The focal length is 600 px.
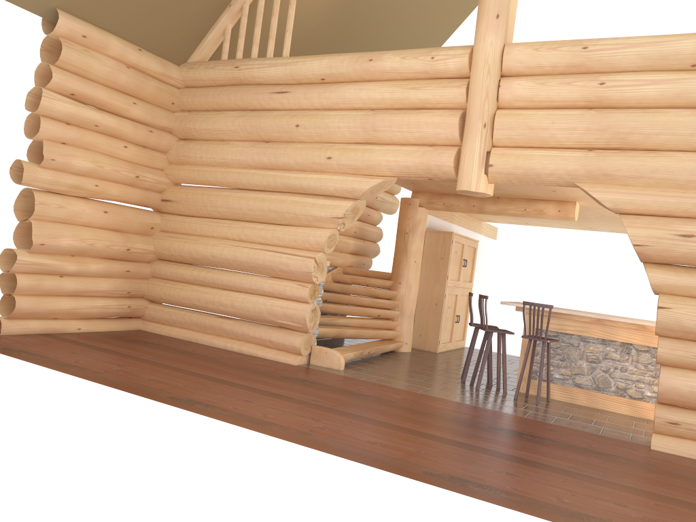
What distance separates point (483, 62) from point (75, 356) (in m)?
6.08

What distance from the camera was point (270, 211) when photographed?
897 cm

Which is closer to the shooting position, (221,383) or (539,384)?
(221,383)

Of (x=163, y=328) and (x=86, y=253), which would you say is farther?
(x=163, y=328)

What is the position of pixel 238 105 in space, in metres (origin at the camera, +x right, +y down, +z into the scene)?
(-1.71, -2.44, 9.44)

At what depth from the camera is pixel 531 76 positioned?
24.2ft

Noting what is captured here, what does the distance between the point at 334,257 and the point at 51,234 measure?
499 centimetres

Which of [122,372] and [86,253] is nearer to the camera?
[122,372]

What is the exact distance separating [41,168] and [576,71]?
22.9ft

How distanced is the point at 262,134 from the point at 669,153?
550 cm

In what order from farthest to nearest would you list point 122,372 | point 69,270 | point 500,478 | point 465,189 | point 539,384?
point 69,270 → point 539,384 → point 465,189 → point 122,372 → point 500,478

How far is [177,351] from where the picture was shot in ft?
27.4

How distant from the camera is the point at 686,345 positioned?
20.7ft

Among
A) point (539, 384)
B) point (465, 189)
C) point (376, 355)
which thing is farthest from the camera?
point (376, 355)

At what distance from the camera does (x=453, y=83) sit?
7.76m

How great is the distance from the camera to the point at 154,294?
9.83 metres

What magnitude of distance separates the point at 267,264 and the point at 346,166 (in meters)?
1.84

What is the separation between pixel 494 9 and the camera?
743cm

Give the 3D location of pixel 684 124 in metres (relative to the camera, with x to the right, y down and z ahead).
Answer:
(3.58, -1.45, 6.43)

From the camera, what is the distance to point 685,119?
21.1 feet

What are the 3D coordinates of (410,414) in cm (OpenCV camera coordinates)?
(66, 164, 641)

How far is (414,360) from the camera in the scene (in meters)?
10.4

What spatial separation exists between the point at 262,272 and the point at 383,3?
6371 mm
